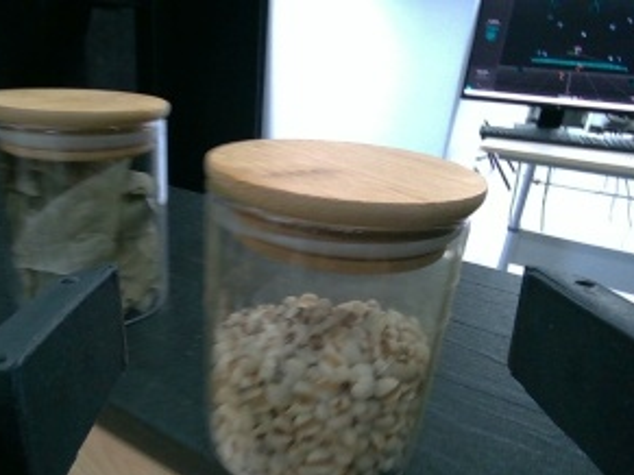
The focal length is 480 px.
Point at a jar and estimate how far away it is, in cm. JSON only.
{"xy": [338, 223], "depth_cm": 9.2}
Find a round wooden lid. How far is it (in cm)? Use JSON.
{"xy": [40, 107], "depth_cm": 15.3}
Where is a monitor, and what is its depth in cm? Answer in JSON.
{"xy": [587, 55], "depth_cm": 144.2}
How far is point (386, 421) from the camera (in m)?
0.12
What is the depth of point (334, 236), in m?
0.10
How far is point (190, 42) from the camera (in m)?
1.54
